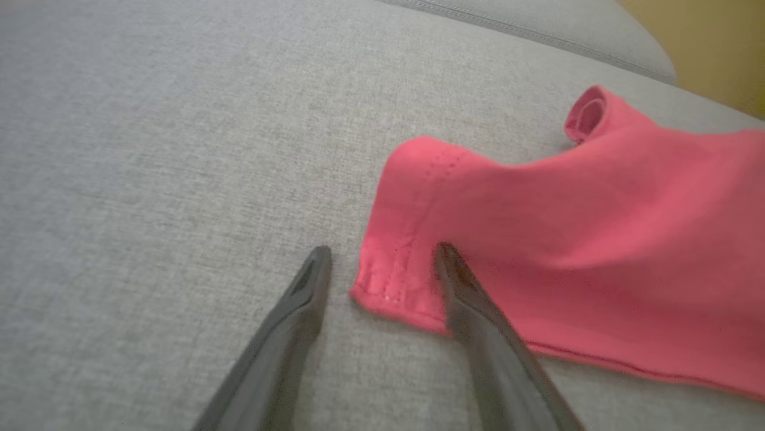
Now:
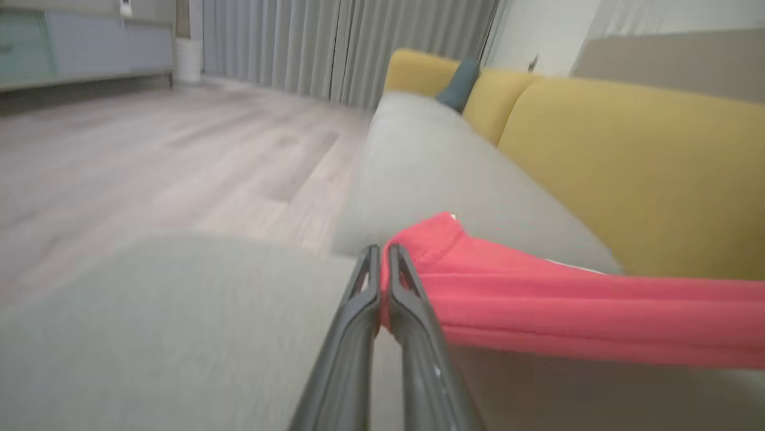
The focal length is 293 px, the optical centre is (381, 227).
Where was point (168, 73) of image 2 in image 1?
out of view
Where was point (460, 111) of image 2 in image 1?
out of view
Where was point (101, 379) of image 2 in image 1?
[103, 19]
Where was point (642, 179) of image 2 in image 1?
out of view
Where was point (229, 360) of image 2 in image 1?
[237, 15]
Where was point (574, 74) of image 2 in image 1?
out of view
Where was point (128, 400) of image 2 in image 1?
[133, 28]
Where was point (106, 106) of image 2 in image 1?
out of view
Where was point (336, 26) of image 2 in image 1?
out of view
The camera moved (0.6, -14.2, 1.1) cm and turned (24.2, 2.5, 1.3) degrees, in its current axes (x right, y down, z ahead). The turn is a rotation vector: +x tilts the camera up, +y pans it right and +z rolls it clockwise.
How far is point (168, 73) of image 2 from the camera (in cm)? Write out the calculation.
Match in image 1: out of view, so can't triangulate
Depth by eye ~ 229.9 cm
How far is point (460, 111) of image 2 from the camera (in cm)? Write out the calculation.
Match in image 1: out of view, so can't triangulate
Depth by eye ~ 212.0 cm
